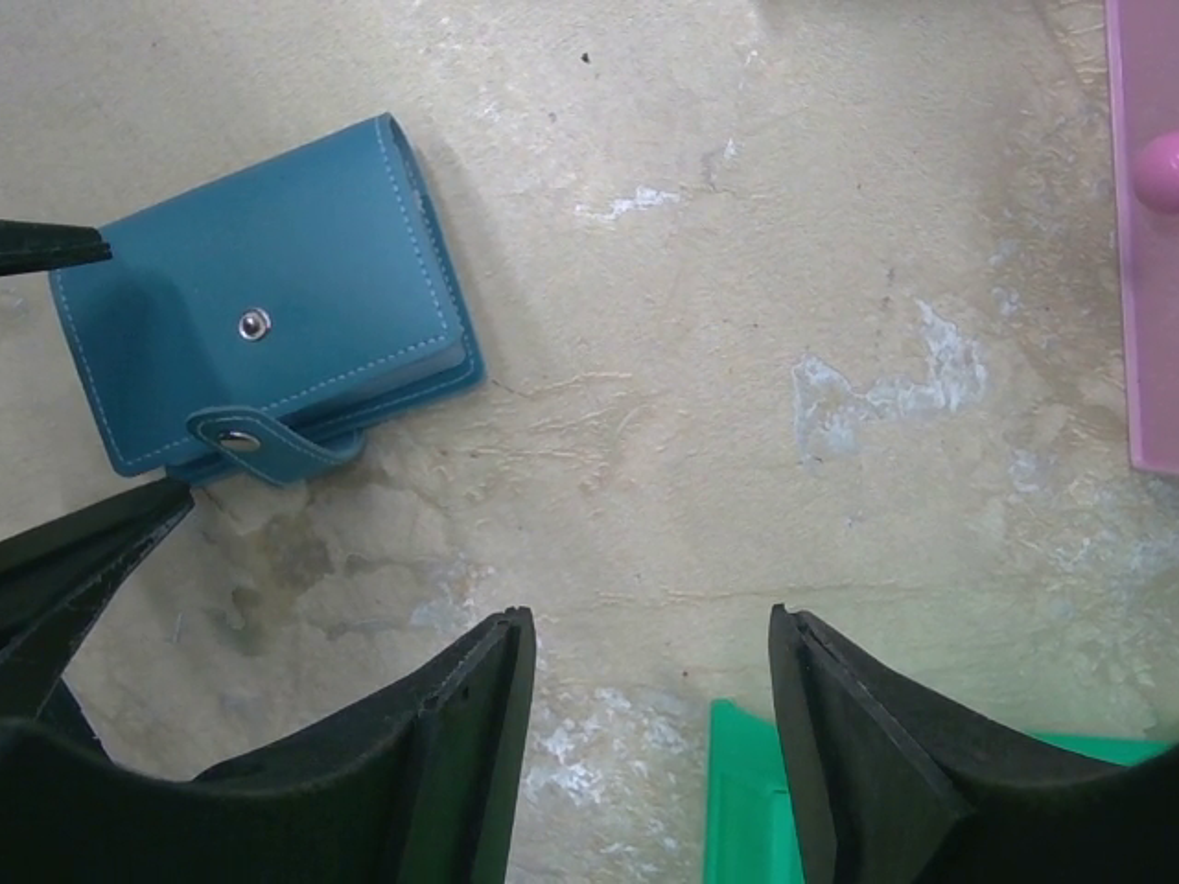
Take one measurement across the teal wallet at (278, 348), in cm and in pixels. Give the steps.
Real size ≈ 8.5 cm
Edges: (212, 183), (326, 469)
Size in the image = √((326 − 212)² + (469 − 183)²) = 308 px
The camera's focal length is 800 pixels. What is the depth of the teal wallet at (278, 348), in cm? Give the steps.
Depth = focal length × real size ÷ size in the image = 800 × 8.5 ÷ 308 = 22.1 cm
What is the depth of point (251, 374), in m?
0.214
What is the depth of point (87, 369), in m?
0.216
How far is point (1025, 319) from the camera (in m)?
0.229
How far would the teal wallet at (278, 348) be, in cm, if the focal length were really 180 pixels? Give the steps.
Depth = focal length × real size ÷ size in the image = 180 × 8.5 ÷ 308 = 5.0 cm
